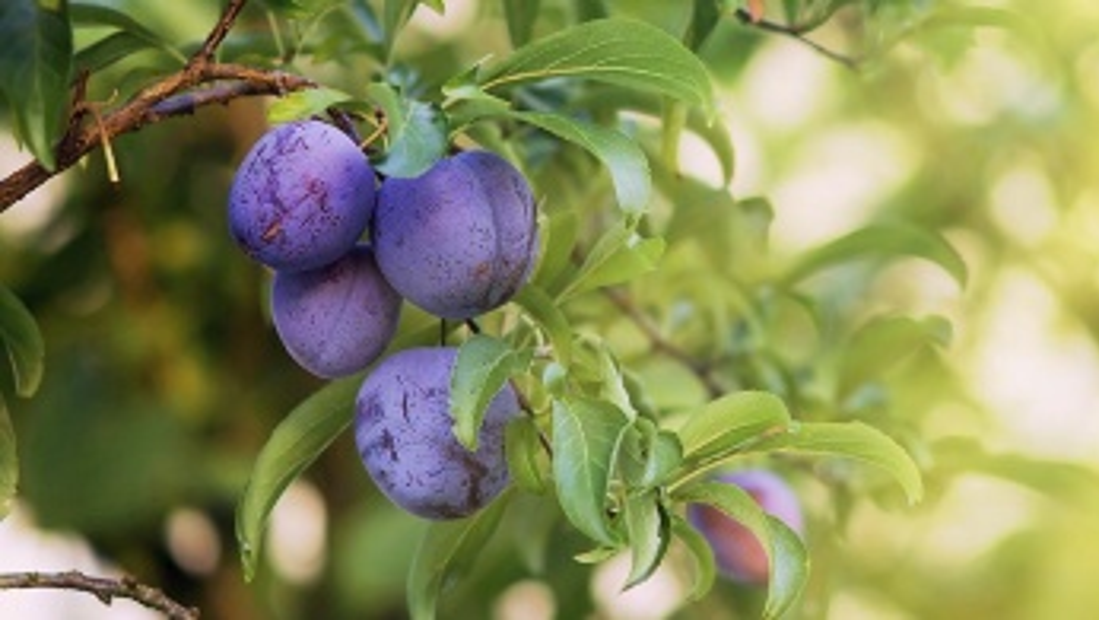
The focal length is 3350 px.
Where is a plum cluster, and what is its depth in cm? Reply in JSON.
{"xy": [370, 281], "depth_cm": 80.8}
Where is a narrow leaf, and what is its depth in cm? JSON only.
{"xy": [608, 62], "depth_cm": 79.9}
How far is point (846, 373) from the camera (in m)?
1.12
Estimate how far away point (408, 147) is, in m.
0.75
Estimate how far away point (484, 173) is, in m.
0.79
